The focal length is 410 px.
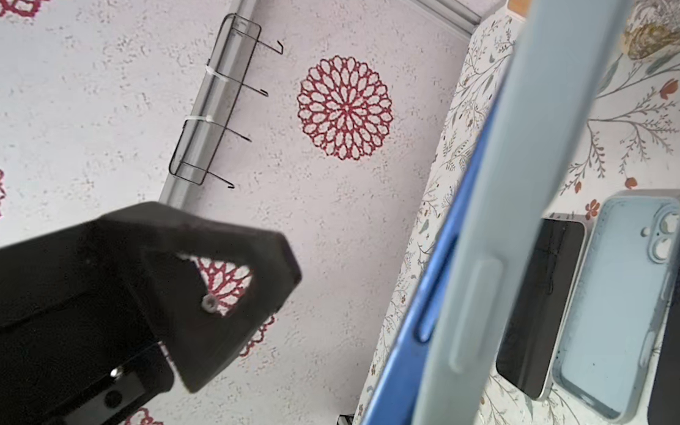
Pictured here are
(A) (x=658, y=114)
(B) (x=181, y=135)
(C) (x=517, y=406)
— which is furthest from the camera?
(B) (x=181, y=135)

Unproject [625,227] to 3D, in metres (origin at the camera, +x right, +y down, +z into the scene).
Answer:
(0.222, 0.011, 0.280)

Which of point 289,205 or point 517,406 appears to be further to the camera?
point 289,205

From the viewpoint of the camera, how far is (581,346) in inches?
11.35

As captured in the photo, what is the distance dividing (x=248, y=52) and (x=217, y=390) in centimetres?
51.3

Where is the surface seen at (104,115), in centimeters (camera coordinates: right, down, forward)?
(-32.7, -12.9, 68.3)

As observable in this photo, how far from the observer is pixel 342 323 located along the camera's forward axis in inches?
30.06

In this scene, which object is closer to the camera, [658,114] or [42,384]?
[42,384]

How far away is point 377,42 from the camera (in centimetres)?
76.6

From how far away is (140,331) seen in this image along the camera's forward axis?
162 mm

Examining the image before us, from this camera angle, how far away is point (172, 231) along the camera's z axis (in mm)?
159

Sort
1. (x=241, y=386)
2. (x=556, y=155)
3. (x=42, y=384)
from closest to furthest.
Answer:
(x=556, y=155)
(x=42, y=384)
(x=241, y=386)

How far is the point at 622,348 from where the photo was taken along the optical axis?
25.4cm

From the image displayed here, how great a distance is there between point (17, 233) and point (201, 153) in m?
0.254

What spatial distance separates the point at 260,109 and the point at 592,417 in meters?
0.630

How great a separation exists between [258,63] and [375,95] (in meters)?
0.201

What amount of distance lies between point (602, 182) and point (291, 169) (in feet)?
1.704

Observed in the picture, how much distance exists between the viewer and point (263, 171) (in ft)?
2.397

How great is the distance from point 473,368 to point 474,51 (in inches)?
28.43

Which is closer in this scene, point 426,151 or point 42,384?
point 42,384

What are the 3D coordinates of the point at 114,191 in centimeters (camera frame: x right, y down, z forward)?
(-31.9, -2.8, 68.9)

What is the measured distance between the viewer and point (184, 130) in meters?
0.680

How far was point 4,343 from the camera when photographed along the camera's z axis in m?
0.130
